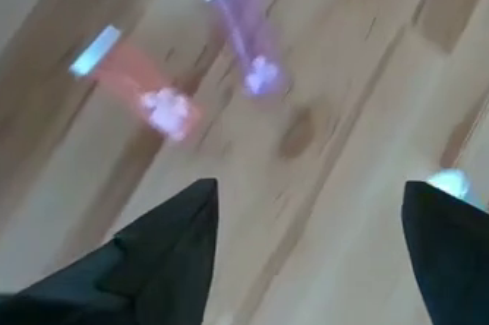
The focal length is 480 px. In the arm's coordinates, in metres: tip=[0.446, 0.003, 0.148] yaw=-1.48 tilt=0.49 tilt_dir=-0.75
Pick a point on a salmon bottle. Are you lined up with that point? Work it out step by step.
Salmon bottle: pixel (135, 90)
Going straight down, the gripper lands at: (188, 148)
Error right in the image ≈ -0.028 m
Error up in the image ≈ 0.031 m
Image right, in the arm's axes = (cos(yaw), sin(yaw)) = (cos(-1.48), sin(-1.48)) = (0.091, -0.996)
Image up, in the arm's axes = (-sin(yaw), cos(yaw)) = (0.996, 0.091)
Move = error right × image right + error up × image up = -0.028 × (0.091, -0.996) + 0.031 × (0.996, 0.091) = (0.028, 0.031) m
New position = tip + move = (0.446, 0.003) + (0.028, 0.031) = (0.474, 0.034) m
Length of the move = √(0.028² + 0.031²) = 0.042 m
Lined up (within 0.02 m)? 0.042 ≥ 0.02, so no
